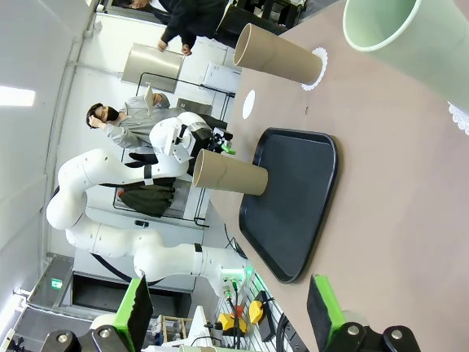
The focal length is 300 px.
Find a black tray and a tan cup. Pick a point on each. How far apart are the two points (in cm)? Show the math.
Black tray: pixel (282, 219), depth: about 56.8 cm
Tan cup: pixel (218, 171), depth: about 61.6 cm
Gap across the image: about 15.8 cm
Depth gap = 61.6 - 56.8 = 4.8 cm
Total distance = sqrt(gap across the image^2 + depth gap^2) = sqrt(15.8^2 + 4.8^2) = 16.5 cm
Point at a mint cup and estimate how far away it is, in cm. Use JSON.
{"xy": [419, 34], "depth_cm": 13.0}
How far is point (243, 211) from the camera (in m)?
0.76
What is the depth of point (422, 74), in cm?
16.5
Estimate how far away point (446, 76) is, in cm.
15.7
